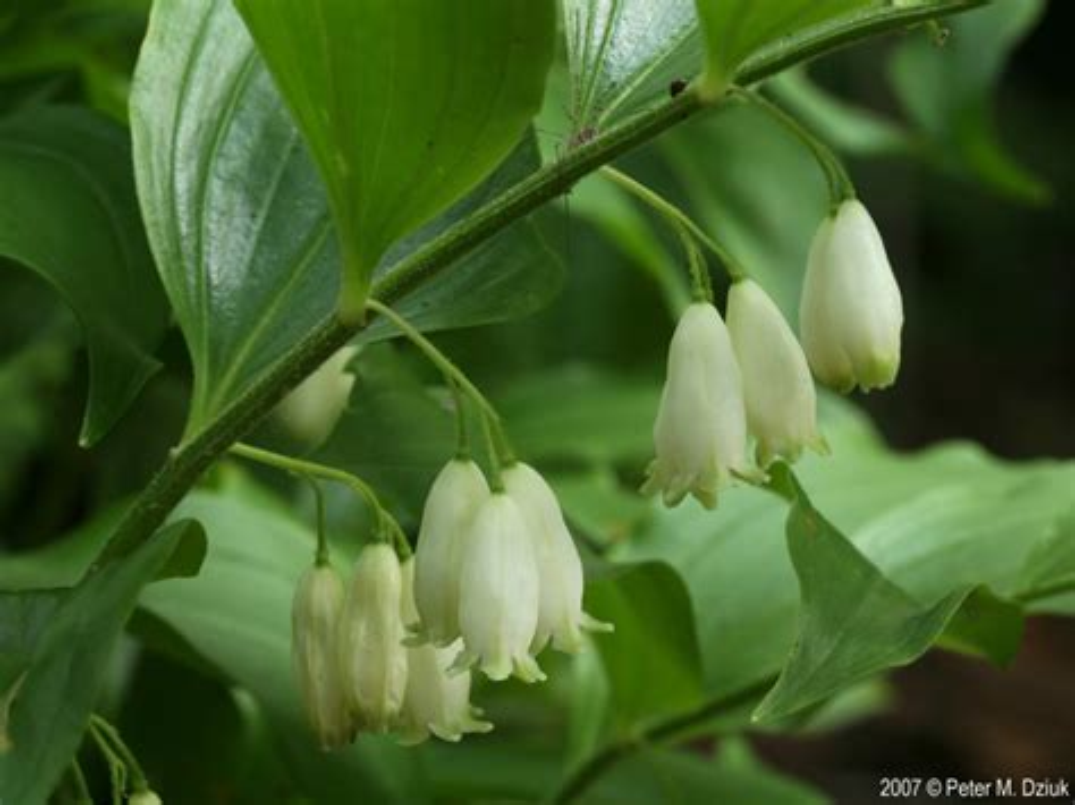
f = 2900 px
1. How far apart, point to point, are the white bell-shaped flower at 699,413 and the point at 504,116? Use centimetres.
3.4 cm
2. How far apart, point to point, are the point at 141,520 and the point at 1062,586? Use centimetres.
9.5 cm
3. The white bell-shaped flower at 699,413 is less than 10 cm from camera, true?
no
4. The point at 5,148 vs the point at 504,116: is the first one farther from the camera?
yes
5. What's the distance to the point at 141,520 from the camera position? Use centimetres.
26.2 cm
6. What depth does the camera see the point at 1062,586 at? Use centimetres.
29.3 cm
